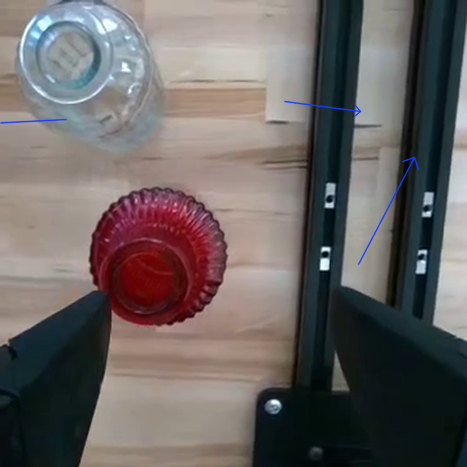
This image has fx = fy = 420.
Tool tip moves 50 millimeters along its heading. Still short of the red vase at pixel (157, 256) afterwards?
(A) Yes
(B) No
B
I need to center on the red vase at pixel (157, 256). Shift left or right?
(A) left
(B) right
A
